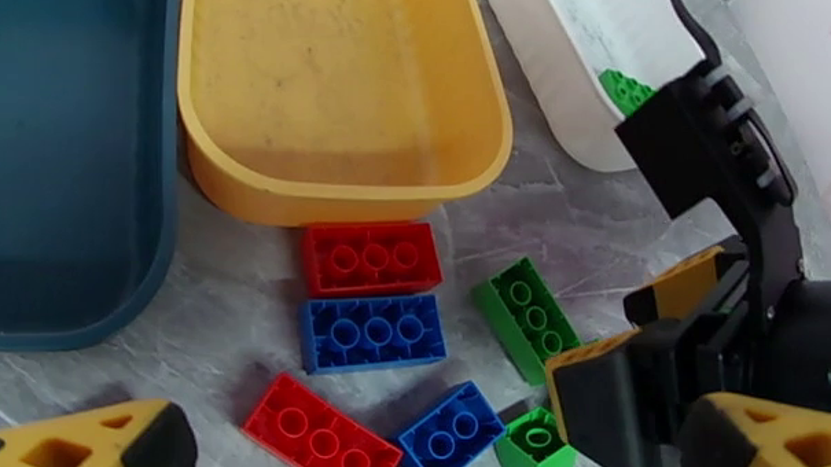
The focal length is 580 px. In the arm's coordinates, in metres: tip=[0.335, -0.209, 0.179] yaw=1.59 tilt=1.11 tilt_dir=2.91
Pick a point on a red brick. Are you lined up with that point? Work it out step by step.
Red brick: at (371, 256)
Spot straight below the gripper: (278, 454)
Error right in the image ≈ 0.039 m
Error up in the image ≈ 0.100 m
Image right, in the arm's axes = (cos(yaw), sin(yaw)) = (cos(1.59), sin(1.59)) = (-0.019, 1.000)
Image up, in the arm's axes = (-sin(yaw), cos(yaw)) = (-1.000, -0.019)
Move = error right × image right + error up × image up = 0.039 × (-0.019, 1.000) + 0.100 × (-1.000, -0.019) = (-0.101, 0.037) m
Target = tip + move = (0.335, -0.209) + (-0.101, 0.037) = (0.234, -0.172) m
Length of the move = √((-0.101)² + 0.037²) = 0.108 m
Lined up (within 0.02 m)? 0.108 ≥ 0.02, so no
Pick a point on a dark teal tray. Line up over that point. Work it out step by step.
Dark teal tray: at (32, 94)
Spot straight below the gripper: (278, 454)
Error right in the image ≈ -0.154 m
Error up in the image ≈ 0.148 m
Image right, in the arm's axes = (cos(yaw), sin(yaw)) = (cos(1.59), sin(1.59)) = (-0.019, 1.000)
Image up, in the arm's axes = (-sin(yaw), cos(yaw)) = (-1.000, -0.019)
Move = error right × image right + error up × image up = -0.154 × (-0.019, 1.000) + 0.148 × (-1.000, -0.019) = (-0.145, -0.157) m
Target = tip + move = (0.335, -0.209) + (-0.145, -0.157) = (0.190, -0.366) m
Length of the move = √((-0.145)² + (-0.157)²) = 0.214 m
Already lined up (within 0.02 m)? 0.214 ≥ 0.02, so no
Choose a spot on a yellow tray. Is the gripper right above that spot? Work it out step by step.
Yellow tray: at (320, 51)
Spot straight below the gripper: (278, 454)
Error right in the image ≈ 0.001 m
Error up in the image ≈ 0.227 m
Image right, in the arm's axes = (cos(yaw), sin(yaw)) = (cos(1.59), sin(1.59)) = (-0.019, 1.000)
Image up, in the arm's axes = (-sin(yaw), cos(yaw)) = (-1.000, -0.019)
Move = error right × image right + error up × image up = 0.001 × (-0.019, 1.000) + 0.227 × (-1.000, -0.019) = (-0.227, -0.003) m
Target = tip + move = (0.335, -0.209) + (-0.227, -0.003) = (0.108, -0.212) m
Length of the move = √((-0.227)² + (-0.003)²) = 0.227 m
Lined up (within 0.02 m)? 0.227 ≥ 0.02, so no
